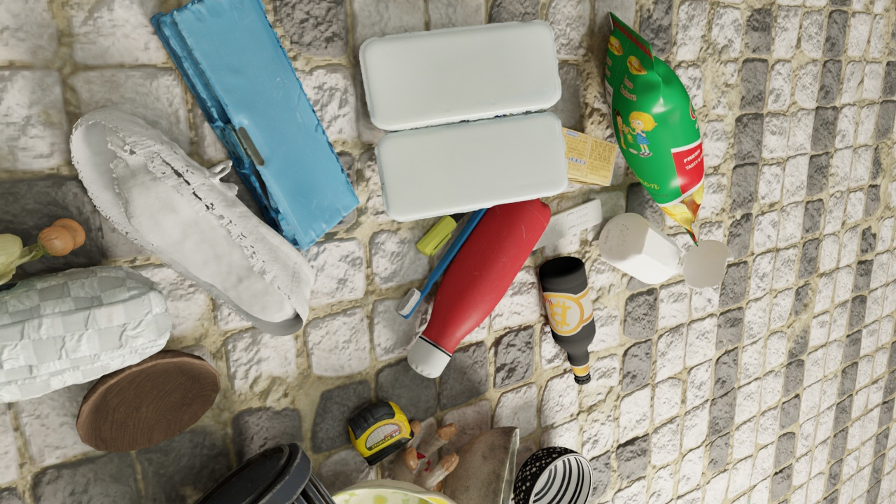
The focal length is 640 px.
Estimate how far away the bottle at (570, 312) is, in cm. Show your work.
Edges: (558, 256), (583, 384)
True size across the view: about 17.3 cm
Apparent size = sqrt((583 - 558)^2 + (384 - 256)^2) = 130 px
Distance = focal length * true size / apparent size = 640 * 17.3 / 130 = 85.2 cm
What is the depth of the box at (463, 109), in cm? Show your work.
Edges: (369, 118), (562, 88)
True size across the view: about 20.1 cm
Apparent size = sqrt((562 - 369)^2 + (118 - 88)^2) = 195 px
Distance = focal length * true size / apparent size = 640 * 20.1 / 195 = 66.0 cm
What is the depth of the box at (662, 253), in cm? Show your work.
Edges: (600, 235), (724, 276)
True size across the view: about 17.6 cm
Apparent size = sqrt((724 - 600)^2 + (276 - 235)^2) = 131 px
Distance = focal length * true size / apparent size = 640 * 17.6 / 131 = 86.0 cm
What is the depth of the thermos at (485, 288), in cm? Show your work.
Edges: (534, 199), (417, 373)
True size across the view: about 24.0 cm
Apparent size = sqrt((534 - 417)^2 + (373 - 199)^2) = 210 px
Distance = focal length * true size / apparent size = 640 * 24.0 / 210 = 73.1 cm
